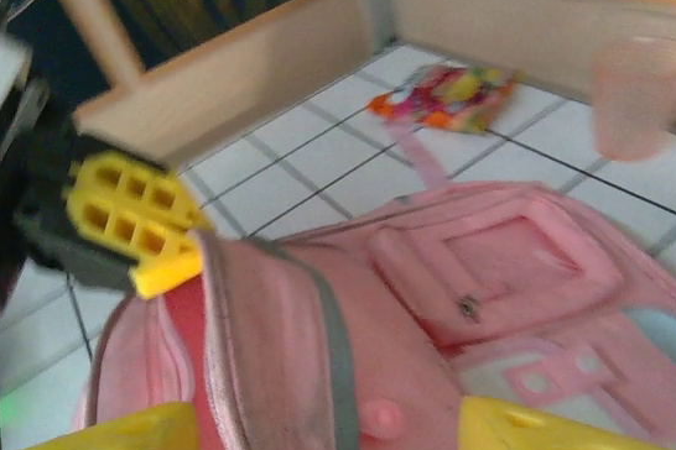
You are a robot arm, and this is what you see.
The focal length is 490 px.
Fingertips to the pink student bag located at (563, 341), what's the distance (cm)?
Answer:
24.8 centimetres
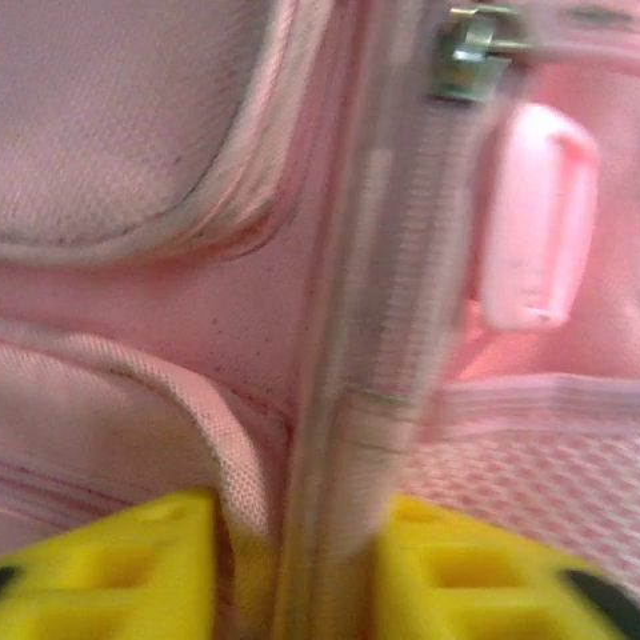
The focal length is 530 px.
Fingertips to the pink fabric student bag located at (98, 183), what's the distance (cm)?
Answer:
6.6 centimetres
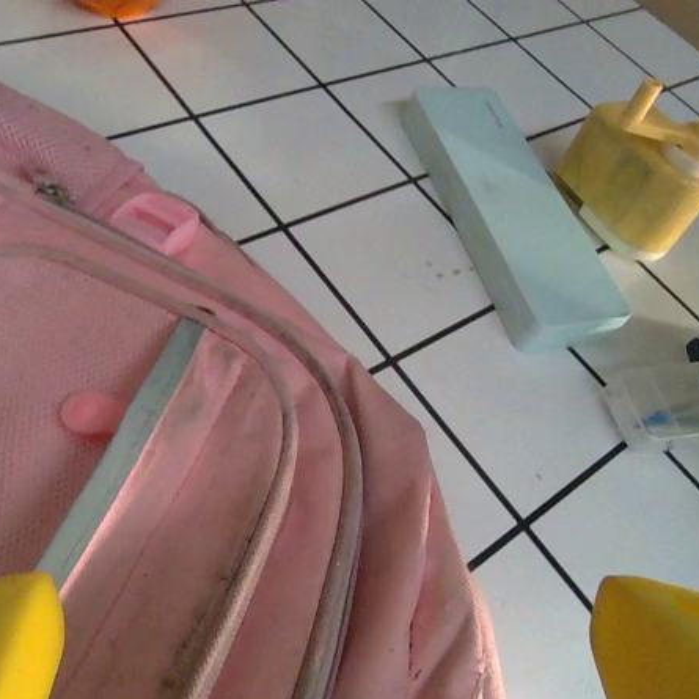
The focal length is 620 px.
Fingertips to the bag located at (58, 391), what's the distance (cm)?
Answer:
14.4 centimetres
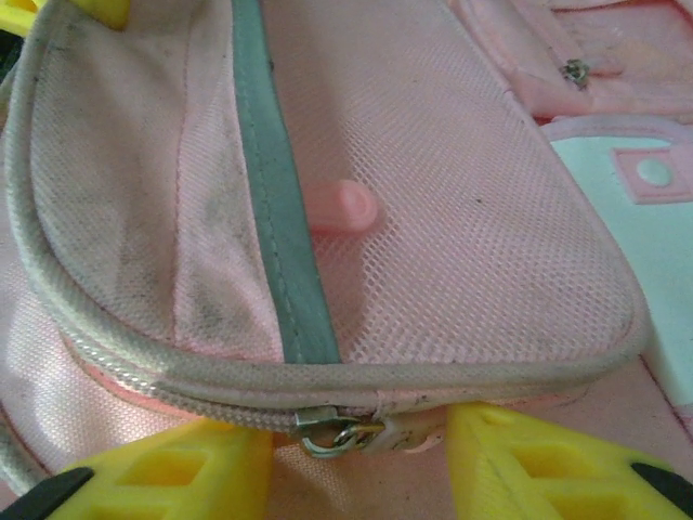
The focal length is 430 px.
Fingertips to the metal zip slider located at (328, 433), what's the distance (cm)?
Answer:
1.6 centimetres
